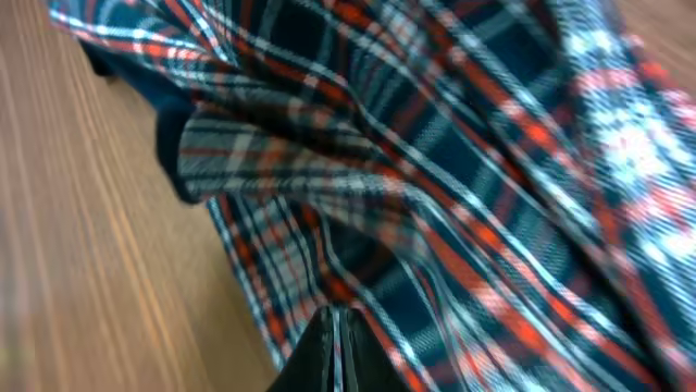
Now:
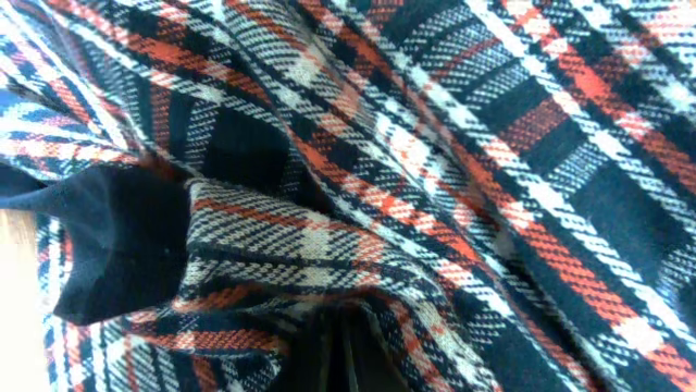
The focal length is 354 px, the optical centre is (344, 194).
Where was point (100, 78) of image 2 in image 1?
out of view
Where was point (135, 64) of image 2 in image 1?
out of view
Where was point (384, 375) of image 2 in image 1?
on the gripper
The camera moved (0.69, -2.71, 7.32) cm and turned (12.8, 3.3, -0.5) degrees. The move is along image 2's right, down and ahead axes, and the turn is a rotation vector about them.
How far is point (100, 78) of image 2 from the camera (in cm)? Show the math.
Match in image 1: out of view, so can't triangulate
Depth by eye ~ 8.3 cm
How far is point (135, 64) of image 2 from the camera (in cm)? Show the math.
Match in image 1: out of view, so can't triangulate
Depth by eye ~ 8.0 cm
